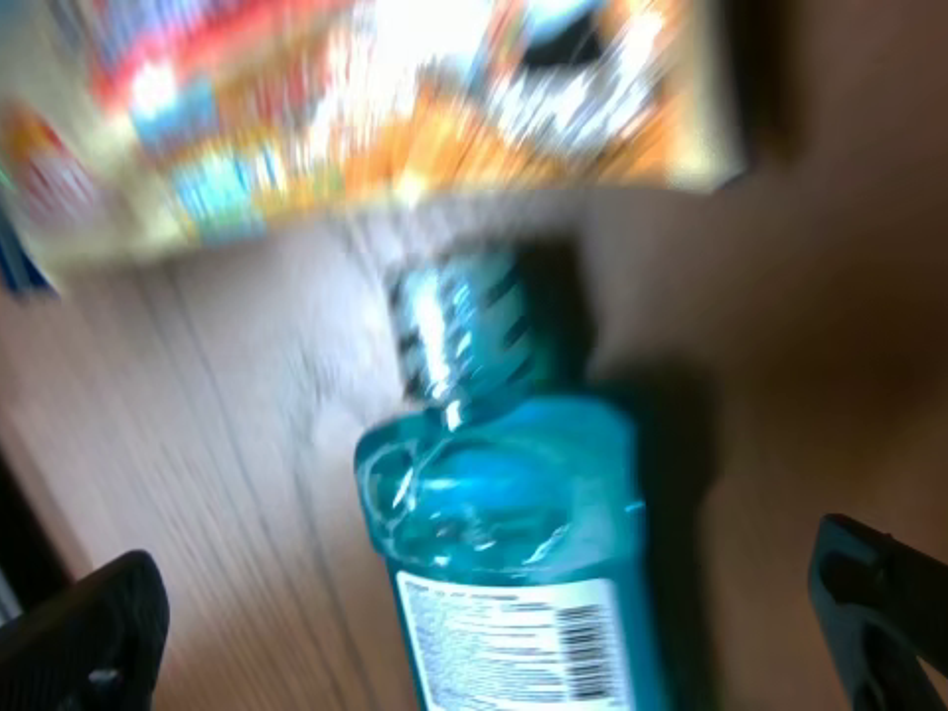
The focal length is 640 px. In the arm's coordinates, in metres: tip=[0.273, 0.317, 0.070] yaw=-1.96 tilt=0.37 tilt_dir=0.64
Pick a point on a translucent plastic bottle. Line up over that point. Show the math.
Translucent plastic bottle: at (496, 473)
Spot straight below the gripper: (541, 456)
Offset right in the image ~ -0.010 m
Offset up in the image ~ -0.005 m
Image right, in the arm's axes = (cos(yaw), sin(yaw)) = (cos(-1.96), sin(-1.96)) = (-0.379, -0.925)
Image up, in the arm's axes = (-sin(yaw), cos(yaw)) = (0.925, -0.379)
Move = offset right * image right + offset up * image up = -0.010 * (-0.379, -0.925) + (-0.005) * (0.925, -0.379) = (-0.001, 0.011) m
Goal = tip + move = (0.273, 0.317) + (-0.001, 0.011) = (0.272, 0.328) m
Length of the move = sqrt((-0.001)**2 + 0.011**2) = 0.011 m
Lined up already (within 0.02 m)? 0.011 < 0.02, so yes
